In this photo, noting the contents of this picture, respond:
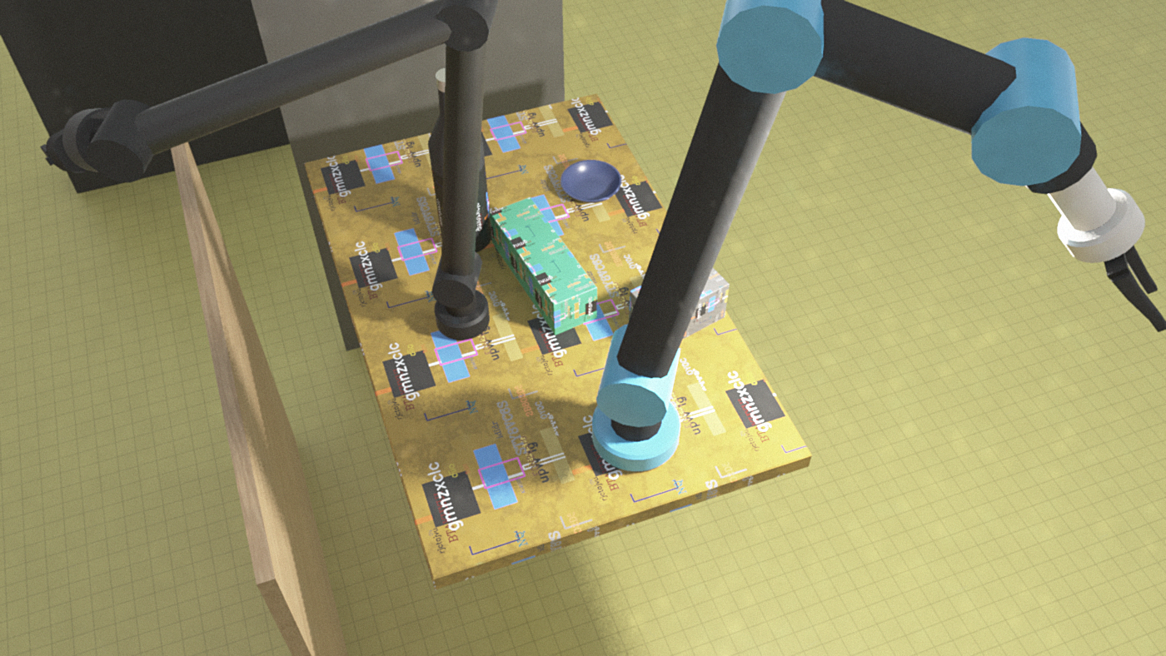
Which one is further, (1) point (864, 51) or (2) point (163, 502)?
(2) point (163, 502)

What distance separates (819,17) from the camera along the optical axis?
35.44 inches

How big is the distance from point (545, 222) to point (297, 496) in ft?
2.217

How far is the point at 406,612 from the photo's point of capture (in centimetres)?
207.5

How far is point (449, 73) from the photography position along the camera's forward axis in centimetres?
122.6

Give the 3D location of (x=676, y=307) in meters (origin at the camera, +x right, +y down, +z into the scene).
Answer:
(0.101, -0.022, 1.197)

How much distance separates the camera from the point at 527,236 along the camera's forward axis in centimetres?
159.8

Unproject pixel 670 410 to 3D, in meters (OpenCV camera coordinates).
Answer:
(0.113, 0.106, 1.439)

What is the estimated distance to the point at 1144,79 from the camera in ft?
10.075

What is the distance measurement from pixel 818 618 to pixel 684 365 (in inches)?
30.69

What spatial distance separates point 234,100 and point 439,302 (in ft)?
1.619

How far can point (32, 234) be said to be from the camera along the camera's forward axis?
2714 mm

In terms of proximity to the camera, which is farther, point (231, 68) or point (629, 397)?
point (231, 68)

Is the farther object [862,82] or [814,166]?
[814,166]

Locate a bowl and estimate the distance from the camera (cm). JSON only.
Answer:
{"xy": [590, 181], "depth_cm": 176.2}

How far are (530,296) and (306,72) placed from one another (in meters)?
0.550

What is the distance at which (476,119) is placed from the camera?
4.191ft

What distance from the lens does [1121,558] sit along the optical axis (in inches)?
84.16
